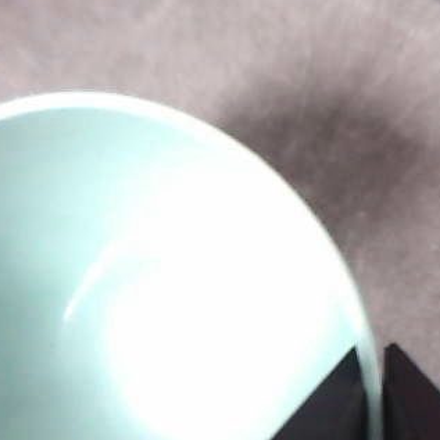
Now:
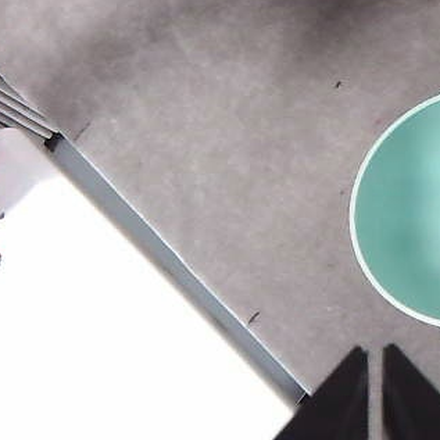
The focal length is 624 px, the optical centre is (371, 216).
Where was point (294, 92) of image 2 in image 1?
out of view
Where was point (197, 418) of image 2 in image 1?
out of view
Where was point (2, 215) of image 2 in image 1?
out of view
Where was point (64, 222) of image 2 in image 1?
out of view
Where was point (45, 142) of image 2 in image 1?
out of view
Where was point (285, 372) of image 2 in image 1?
out of view
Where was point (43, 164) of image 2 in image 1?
out of view
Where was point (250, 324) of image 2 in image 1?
out of view
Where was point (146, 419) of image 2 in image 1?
out of view
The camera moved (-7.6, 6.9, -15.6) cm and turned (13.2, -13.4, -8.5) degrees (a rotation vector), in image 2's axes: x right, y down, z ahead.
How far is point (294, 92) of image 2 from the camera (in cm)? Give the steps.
Match in image 1: out of view, so can't triangulate
Depth: about 41.8 cm
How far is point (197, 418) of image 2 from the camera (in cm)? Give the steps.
Match in image 1: out of view, so can't triangulate
Depth: about 36.2 cm
